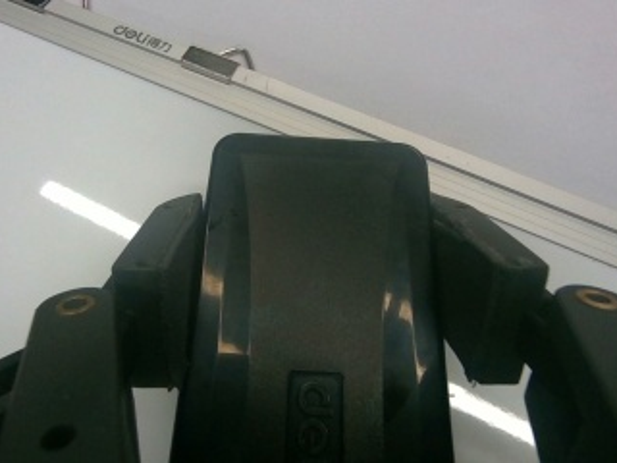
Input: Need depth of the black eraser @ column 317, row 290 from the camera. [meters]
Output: ~0.077 m.
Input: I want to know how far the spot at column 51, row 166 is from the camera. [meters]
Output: ~0.122 m.
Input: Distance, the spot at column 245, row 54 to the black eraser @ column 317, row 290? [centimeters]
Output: ~11.2 cm.
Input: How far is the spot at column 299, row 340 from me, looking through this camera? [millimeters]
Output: ~73 mm.
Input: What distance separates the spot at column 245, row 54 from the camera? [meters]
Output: ~0.155 m.
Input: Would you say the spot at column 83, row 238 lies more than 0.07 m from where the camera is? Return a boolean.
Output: True
